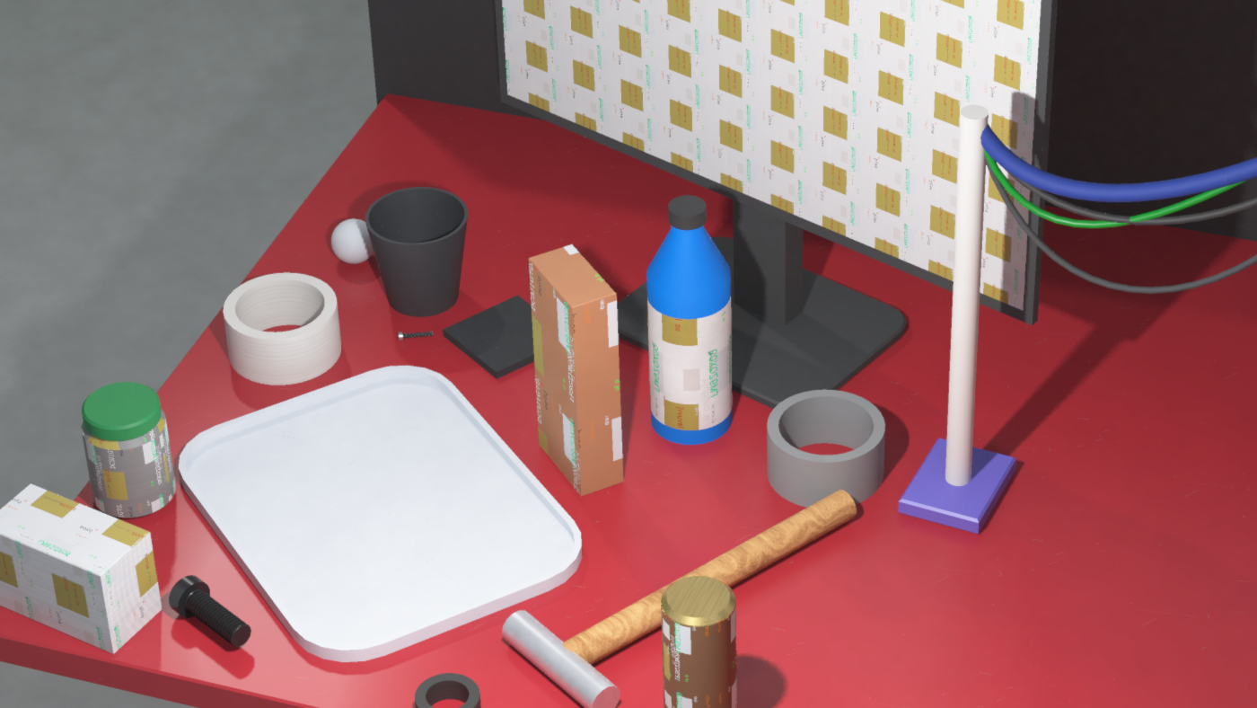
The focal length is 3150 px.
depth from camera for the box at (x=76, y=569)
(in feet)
7.7 feet
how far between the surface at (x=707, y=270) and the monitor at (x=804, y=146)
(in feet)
0.5 feet
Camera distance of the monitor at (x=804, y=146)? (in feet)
8.4 feet
